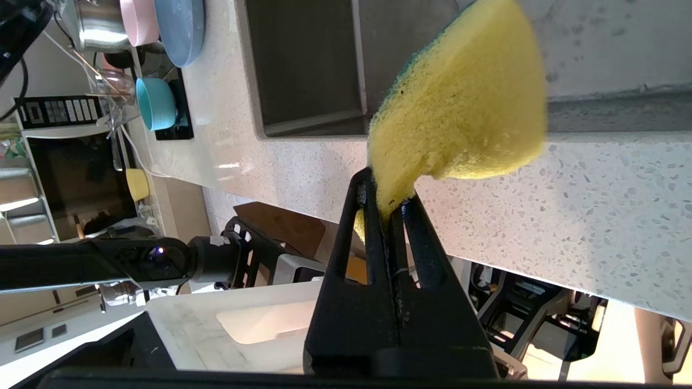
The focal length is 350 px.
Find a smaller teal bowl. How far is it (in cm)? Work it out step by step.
Pixel: (152, 89)
Endpoints: (151, 78), (161, 129)
Apparent size = sqrt((161 - 151)**2 + (129 - 78)**2) = 52 px
Physical size ~ 11.6 cm
Depth = focal length * physical size / apparent size = 350 * 11.6 / 52 = 78.1 cm
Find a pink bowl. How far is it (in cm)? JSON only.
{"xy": [147, 25], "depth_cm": 74.7}
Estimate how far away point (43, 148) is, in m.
1.247
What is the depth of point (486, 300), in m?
1.079
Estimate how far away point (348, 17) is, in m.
0.590
